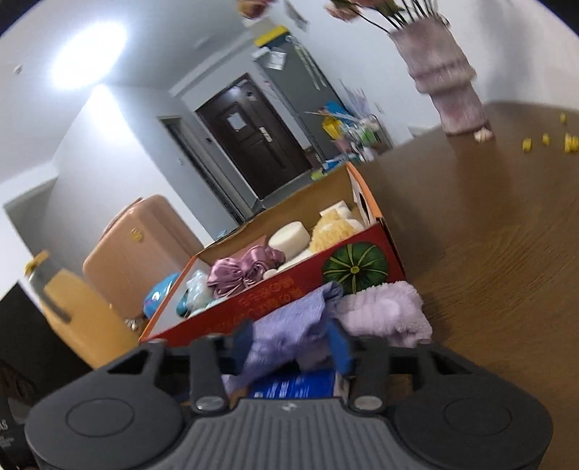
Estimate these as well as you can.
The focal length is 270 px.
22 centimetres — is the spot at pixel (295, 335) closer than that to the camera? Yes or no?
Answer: yes
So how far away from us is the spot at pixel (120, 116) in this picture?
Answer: 216.7 centimetres
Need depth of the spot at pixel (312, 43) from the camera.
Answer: 182.0 centimetres
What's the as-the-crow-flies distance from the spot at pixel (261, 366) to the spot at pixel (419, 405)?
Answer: 14.5 centimetres
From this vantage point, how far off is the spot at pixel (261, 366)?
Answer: 18.2 centimetres
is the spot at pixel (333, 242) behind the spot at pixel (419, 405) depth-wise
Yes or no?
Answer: yes
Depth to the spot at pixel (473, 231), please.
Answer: 21.6 centimetres
